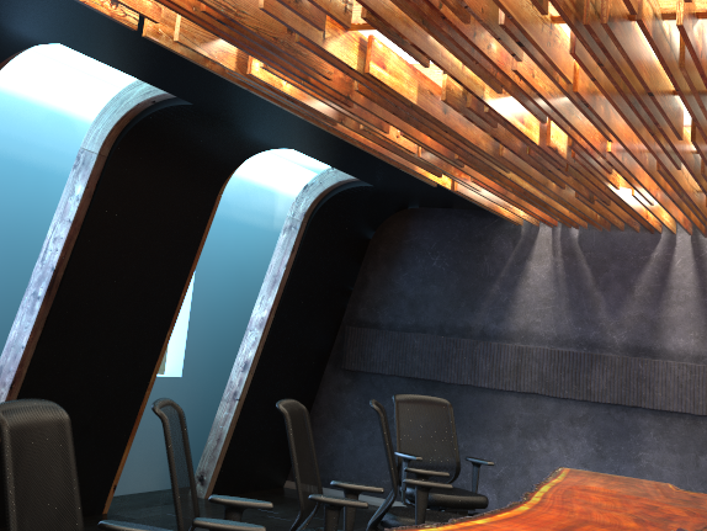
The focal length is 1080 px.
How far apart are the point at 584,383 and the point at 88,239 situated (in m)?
5.39

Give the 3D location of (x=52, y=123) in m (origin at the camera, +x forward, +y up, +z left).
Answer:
(8.76, 1.15, 2.49)

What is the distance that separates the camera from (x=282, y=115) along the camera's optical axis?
7.40 m

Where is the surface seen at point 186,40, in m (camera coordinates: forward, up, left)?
(5.26, 1.11, 0.83)

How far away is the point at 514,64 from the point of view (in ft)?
17.0

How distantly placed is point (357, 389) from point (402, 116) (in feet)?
19.0

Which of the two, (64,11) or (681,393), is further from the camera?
(681,393)

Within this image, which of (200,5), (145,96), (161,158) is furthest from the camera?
(161,158)

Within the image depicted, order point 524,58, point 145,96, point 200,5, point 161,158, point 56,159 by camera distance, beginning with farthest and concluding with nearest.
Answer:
point 56,159 > point 161,158 > point 145,96 > point 524,58 > point 200,5

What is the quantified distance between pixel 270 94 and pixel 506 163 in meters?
2.24

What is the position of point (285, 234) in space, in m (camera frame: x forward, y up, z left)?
(10.55, 0.30, 0.66)

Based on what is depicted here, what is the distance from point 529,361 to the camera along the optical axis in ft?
36.7

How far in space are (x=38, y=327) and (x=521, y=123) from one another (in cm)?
360

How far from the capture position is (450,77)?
5.42 meters

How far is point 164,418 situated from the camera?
4.60 meters

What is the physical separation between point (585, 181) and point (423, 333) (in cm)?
377

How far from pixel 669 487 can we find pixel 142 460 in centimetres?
470

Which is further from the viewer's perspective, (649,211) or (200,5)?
(649,211)

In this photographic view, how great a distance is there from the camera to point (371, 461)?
11.7 m

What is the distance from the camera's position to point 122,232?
26.2 ft

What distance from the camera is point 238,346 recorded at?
39.2 ft

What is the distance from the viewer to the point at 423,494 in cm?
685
